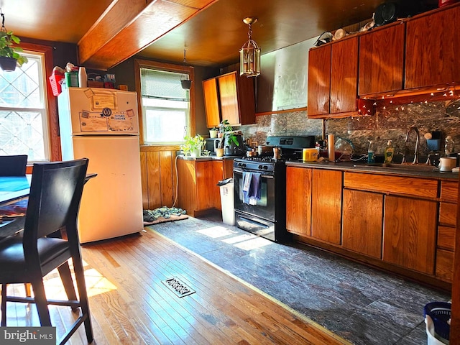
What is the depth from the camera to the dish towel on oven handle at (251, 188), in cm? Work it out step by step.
Opposite edges: (252, 172), (250, 204)
Physical size across the line of sight ≈ 37.6 cm
Size in pixels = √((252 − 250)² + (204 − 172)²) = 32 px
Focal length ≈ 300 px
Distance = focal length × physical size ÷ size in pixels = 300 × 37.6 ÷ 32 = 352.5 cm
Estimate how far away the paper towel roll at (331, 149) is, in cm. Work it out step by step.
Opposite edges: (331, 133), (331, 162)
Physical size across the line of sight ≈ 29.5 cm
Size in pixels = 162 − 133 = 29 px
Distance = focal length × physical size ÷ size in pixels = 300 × 29.5 ÷ 29 = 305.2 cm
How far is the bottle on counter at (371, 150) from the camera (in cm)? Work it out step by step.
Opposite edges: (371, 140), (371, 164)
Physical size across the line of sight ≈ 22.9 cm
Size in pixels = 164 − 140 = 24 px
Distance = focal length × physical size ÷ size in pixels = 300 × 22.9 ÷ 24 = 286.2 cm
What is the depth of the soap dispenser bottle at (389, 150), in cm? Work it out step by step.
Opposite edges: (389, 139), (389, 164)
Physical size across the line of sight ≈ 22.3 cm
Size in pixels = 164 − 139 = 25 px
Distance = focal length × physical size ÷ size in pixels = 300 × 22.3 ÷ 25 = 267.6 cm
